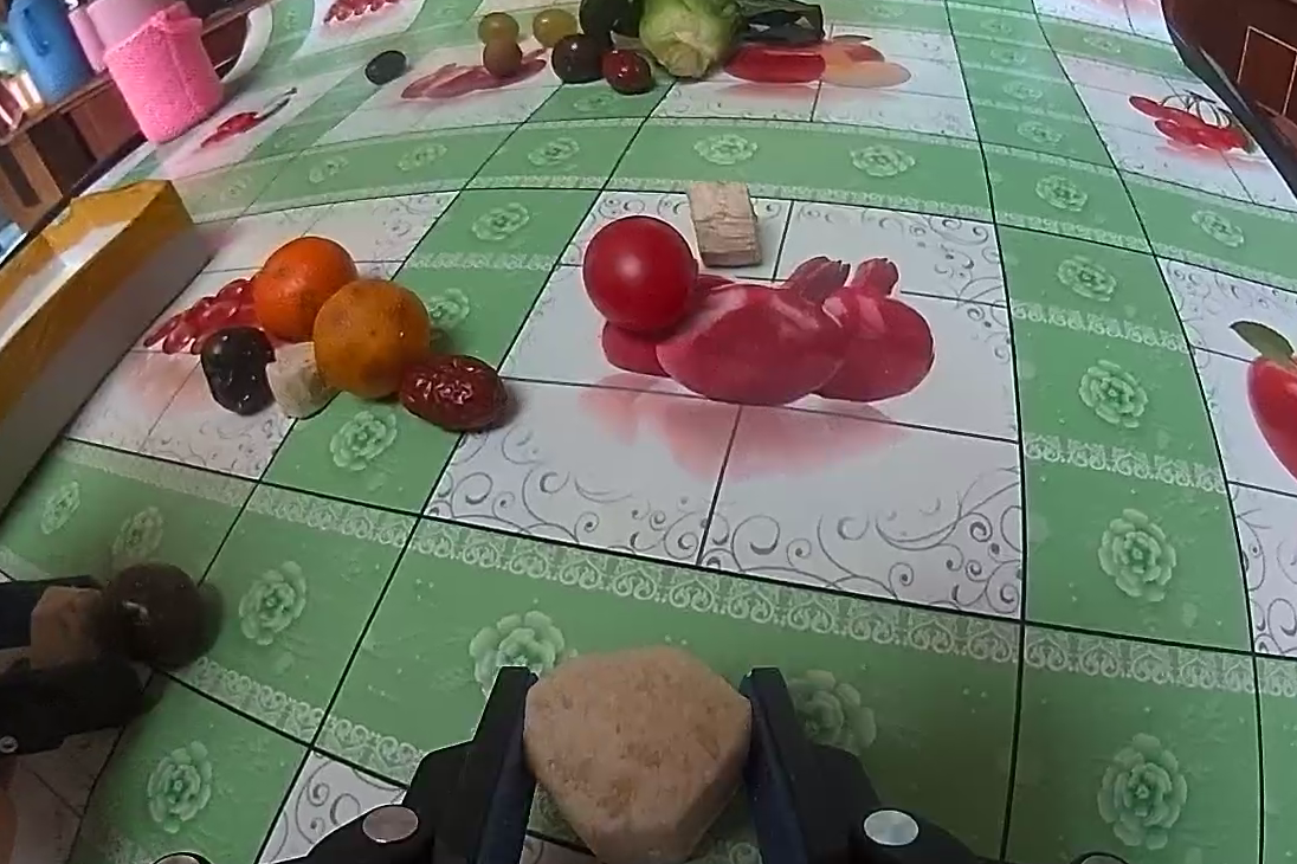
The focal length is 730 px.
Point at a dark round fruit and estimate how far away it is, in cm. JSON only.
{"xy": [580, 55], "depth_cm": 29.9}
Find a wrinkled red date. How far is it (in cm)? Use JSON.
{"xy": [449, 391], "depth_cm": 17.1}
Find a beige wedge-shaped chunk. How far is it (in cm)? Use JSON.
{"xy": [633, 737], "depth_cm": 9.5}
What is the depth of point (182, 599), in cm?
15.1
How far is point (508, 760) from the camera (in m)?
0.093
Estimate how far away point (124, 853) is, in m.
0.121
